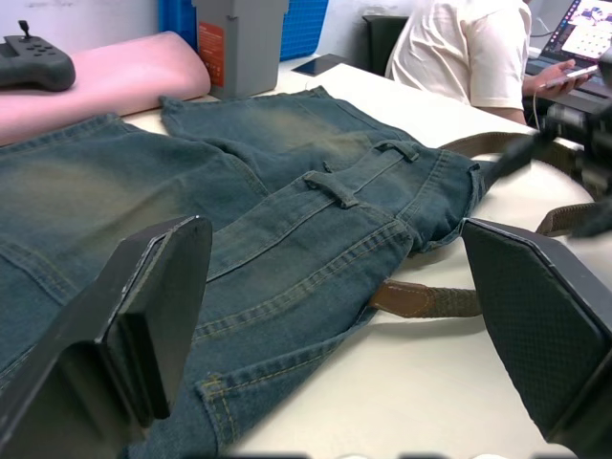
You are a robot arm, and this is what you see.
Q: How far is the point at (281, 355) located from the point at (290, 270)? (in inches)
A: 2.8 in.
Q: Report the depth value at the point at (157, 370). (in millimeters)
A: 64 mm.
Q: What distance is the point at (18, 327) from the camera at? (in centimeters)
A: 21.6 cm.
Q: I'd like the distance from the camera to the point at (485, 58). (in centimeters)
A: 83.7 cm.
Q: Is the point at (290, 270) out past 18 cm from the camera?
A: Yes.
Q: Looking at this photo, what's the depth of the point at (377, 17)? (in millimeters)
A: 896 mm.
